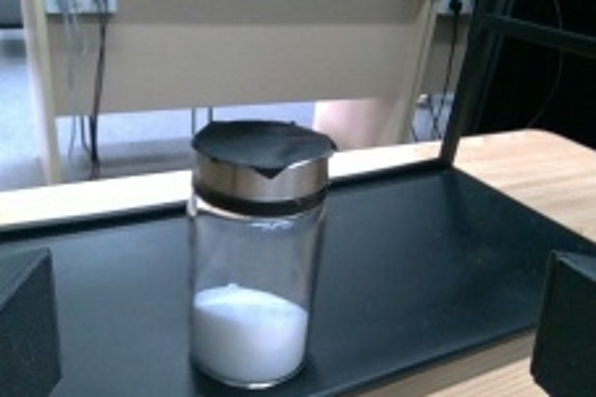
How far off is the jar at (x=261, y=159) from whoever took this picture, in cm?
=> The jar at (x=261, y=159) is at a depth of 20.9 cm.
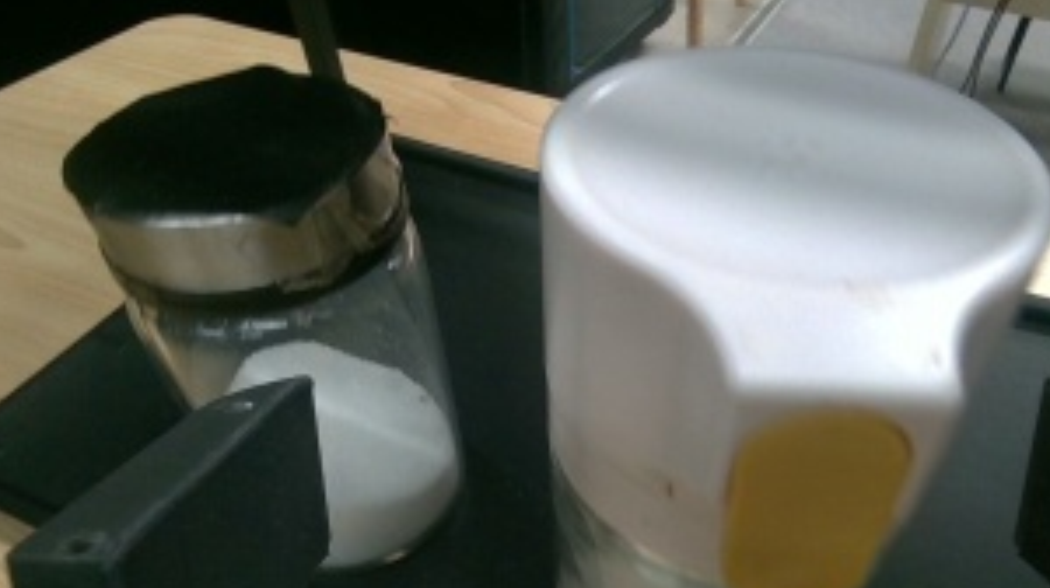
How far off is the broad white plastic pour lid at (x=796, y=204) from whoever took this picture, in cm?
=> The broad white plastic pour lid at (x=796, y=204) is at a depth of 8.2 cm.
